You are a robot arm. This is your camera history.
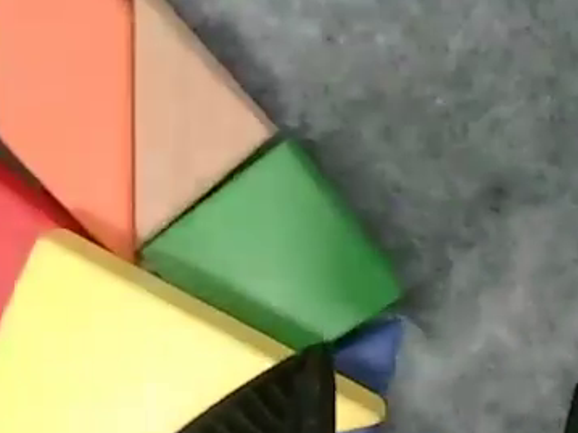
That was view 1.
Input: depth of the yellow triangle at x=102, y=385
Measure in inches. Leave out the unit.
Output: 5.9
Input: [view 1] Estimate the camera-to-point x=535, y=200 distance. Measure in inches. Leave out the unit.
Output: 5.6
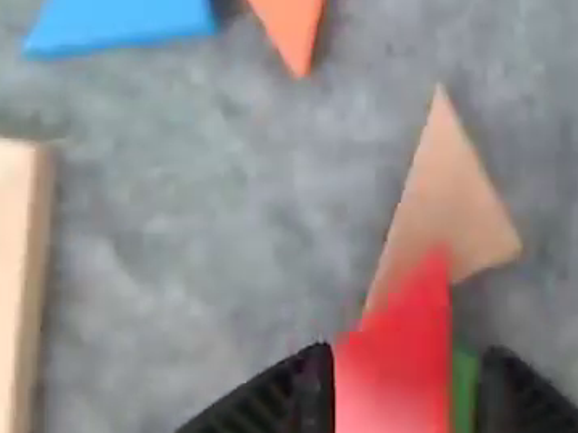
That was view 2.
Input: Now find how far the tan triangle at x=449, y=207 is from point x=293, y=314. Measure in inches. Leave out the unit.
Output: 1.6
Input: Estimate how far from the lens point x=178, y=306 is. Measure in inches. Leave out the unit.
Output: 6.1
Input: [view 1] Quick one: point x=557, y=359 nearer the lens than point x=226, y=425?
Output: No.
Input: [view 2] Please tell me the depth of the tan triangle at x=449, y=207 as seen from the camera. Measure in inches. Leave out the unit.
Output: 5.5
